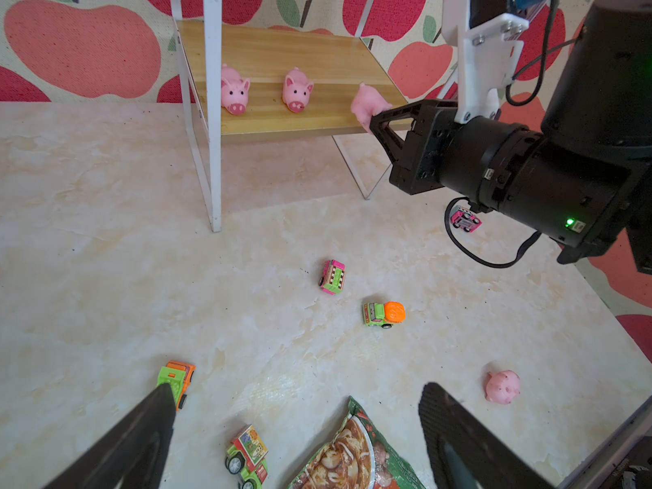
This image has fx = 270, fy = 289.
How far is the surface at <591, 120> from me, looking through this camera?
~15.4 centimeters
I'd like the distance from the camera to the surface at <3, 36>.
~32.2 centimeters
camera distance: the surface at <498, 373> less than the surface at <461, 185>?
no
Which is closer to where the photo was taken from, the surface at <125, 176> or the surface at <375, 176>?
the surface at <125, 176>
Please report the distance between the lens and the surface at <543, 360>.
~48.7 centimeters
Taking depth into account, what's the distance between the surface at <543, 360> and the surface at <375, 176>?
~40.3 centimeters
